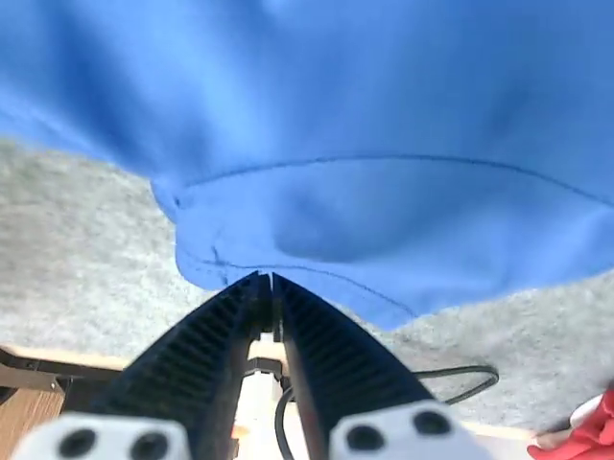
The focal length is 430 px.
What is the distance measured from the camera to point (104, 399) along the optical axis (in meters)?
0.08

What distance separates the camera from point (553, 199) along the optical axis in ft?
0.43

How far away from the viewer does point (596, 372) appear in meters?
0.23

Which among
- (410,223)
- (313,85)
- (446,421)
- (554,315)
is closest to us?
(446,421)

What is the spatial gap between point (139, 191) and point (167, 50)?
51 millimetres

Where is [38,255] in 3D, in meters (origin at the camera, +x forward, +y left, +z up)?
(0.163, 0.098, -0.012)

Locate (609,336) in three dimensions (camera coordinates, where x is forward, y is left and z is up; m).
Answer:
(0.201, -0.143, -0.052)

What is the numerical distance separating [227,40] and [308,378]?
75mm

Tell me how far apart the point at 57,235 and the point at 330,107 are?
108 millimetres

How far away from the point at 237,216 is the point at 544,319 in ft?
0.47

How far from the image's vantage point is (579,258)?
0.15 m

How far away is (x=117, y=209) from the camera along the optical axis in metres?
0.14

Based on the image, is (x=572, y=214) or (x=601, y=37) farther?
(x=572, y=214)

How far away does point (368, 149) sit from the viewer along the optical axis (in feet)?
0.39

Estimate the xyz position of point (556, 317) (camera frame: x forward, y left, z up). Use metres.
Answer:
(0.188, -0.110, -0.040)

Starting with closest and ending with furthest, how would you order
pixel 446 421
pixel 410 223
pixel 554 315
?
pixel 446 421 → pixel 410 223 → pixel 554 315

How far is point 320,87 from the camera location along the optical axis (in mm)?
105

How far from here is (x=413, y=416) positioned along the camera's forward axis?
7.8 cm

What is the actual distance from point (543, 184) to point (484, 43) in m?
0.05

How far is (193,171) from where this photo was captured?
12.8 cm

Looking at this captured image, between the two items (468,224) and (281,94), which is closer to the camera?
(281,94)

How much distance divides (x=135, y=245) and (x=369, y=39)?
108 millimetres

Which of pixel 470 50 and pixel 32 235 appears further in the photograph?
pixel 32 235
